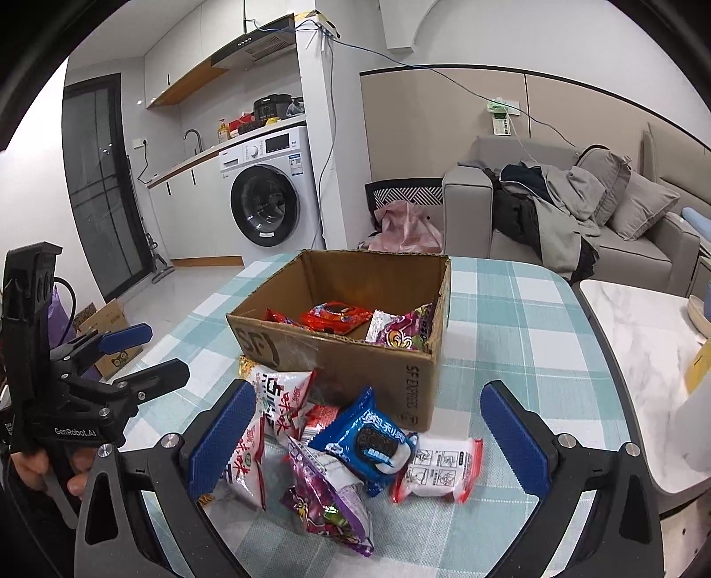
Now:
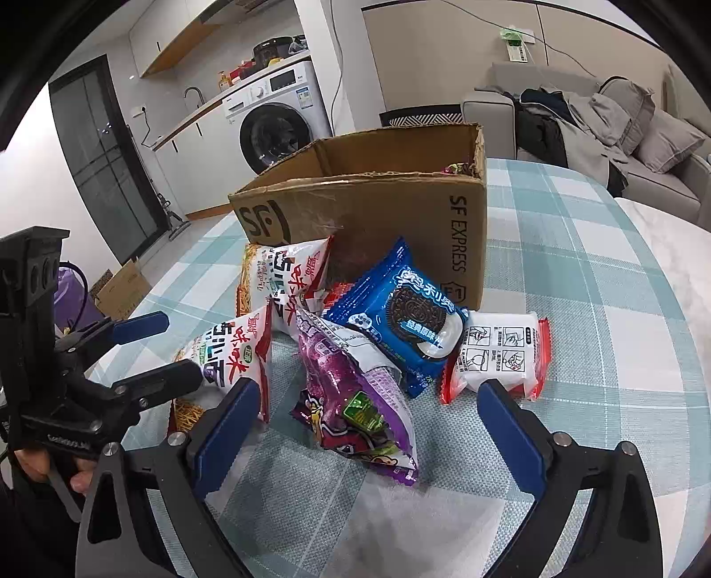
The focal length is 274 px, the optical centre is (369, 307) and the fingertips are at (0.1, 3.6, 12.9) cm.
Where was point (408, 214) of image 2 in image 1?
[374, 370]
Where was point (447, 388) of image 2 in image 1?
[397, 493]
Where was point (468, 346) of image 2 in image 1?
[413, 465]
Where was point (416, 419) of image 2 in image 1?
[374, 511]
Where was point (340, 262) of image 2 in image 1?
[319, 386]
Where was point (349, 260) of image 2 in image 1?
[326, 386]
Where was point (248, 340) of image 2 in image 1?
[248, 449]
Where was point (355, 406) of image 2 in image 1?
[331, 511]
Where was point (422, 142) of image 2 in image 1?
[397, 271]
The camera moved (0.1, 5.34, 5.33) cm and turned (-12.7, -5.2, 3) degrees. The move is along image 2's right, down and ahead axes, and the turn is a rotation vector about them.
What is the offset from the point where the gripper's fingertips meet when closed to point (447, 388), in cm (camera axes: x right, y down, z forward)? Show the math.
Match in image 1: (397, 493)
Lens distortion: too large to triangulate
Estimated depth ≈ 14.5 cm
Right of the camera ≈ 4.4 cm
Down from the camera ≈ 4.6 cm
From the fingertips = (right, down, depth) - fingertips = (4.4, 4.6, 14.5) - (0.1, 3.6, 12.9) = (4.3, 1.0, 1.6) cm
If I closed now, would that point be between the fingertips? maybe
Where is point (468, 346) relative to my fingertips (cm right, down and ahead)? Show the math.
Match in image 1: (413, 465)
Lens distortion: too large to triangulate
Estimated depth ≈ 14.2 cm
Right of the camera ≈ 5.4 cm
Down from the camera ≈ 2.1 cm
From the fingertips = (right, down, depth) - fingertips = (5.4, 2.1, 14.2) - (0.1, 3.6, 12.9) = (5.3, -1.5, 1.3) cm
If I closed now, would that point be between the fingertips? no
